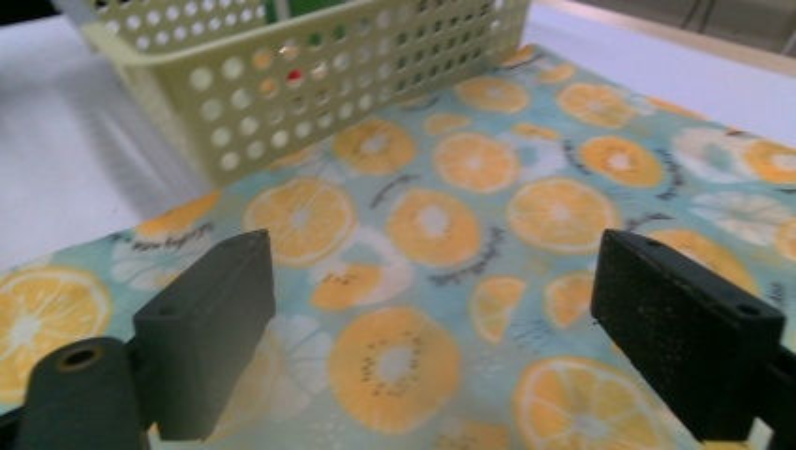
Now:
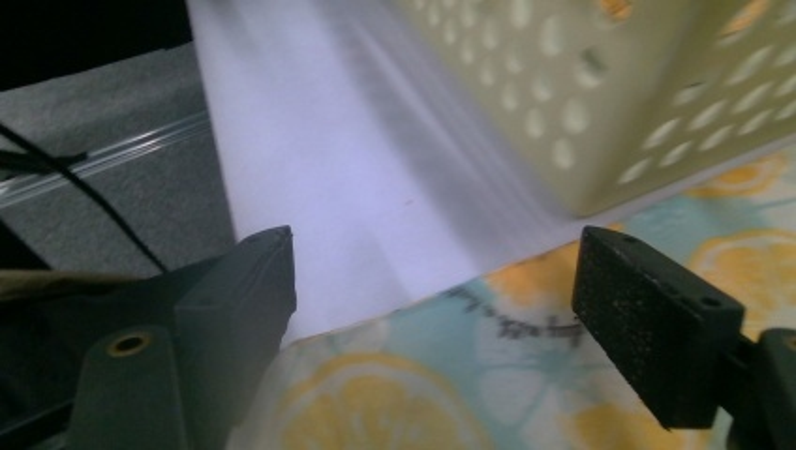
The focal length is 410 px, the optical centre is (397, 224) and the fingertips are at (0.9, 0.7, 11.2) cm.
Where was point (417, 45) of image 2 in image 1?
[143, 119]
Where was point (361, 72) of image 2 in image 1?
[97, 141]
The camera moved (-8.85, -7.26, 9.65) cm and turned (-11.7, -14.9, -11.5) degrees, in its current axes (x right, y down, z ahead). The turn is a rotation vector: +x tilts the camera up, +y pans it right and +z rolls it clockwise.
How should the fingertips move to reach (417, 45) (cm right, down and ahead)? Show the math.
Same point in image 1: (143, 119)
Lens distortion: small
Corrected for the turn = (143, 119) rotated by (11.7, 14.9, 11.5) degrees = (290, 3)
Shift in x = 290 − 417 = -127 px
Pixels from centre = 290 − 397 = -107 px
Depth = (focal length × move right − pixels from centre × move ahead) ÷ shift = (410 × (-8.85) − (-107) × 9.65) ÷ (-127) = (-3628.5 − (-1032.55)) ÷ (-127) = -2595.95 ÷ (-127) = 20.4 cm
Right of the camera = (x − centre x) × depth ÷ focal length = (417 − 397) × 20.4 ÷ 410 = 1.0 cm
Down from the camera = (y − centre y) × depth ÷ focal length = (45 − 224) × 20.4 ÷ 410 = -8.9 cm
From the fingertips = (right, down, depth) − fingertips = (1.0, -8.9, 20.4) − (0.9, 0.7, 11.2) = (0.1, -9.6, 9.2) cm
Is that point where the fingertips would close? no
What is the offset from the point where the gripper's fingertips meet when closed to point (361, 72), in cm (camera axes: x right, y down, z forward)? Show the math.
Same point in image 1: (97, 141)
Lens distortion: small
Corrected for the turn = (97, 141) rotated by (11.7, 14.9, 11.5) degrees = (250, 21)
Shift in x = 250 − 361 = -111 px
Pixels from centre = 250 − 397 = -147 px
Depth = (focal length × move right − pixels from centre × move ahead) ÷ shift = (410 × (-8.85) − (-147) × 9.65) ÷ (-111) = (-3628.5 − (-1418.55)) ÷ (-111) = -2209.95 ÷ (-111) = 19.9 cm
Right of the camera = (x − centre x) × depth ÷ focal length = (361 − 397) × 19.9 ÷ 410 = -1.7 cm
Down from the camera = (y − centre y) × depth ÷ focal length = (72 − 224) × 19.9 ÷ 410 = -7.4 cm
From the fingertips = (right, down, depth) − fingertips = (-1.7, -7.4, 19.9) − (0.9, 0.7, 11.2) = (-2.6, -8.1, 8.7) cm
Is that point where the fingertips would close? no
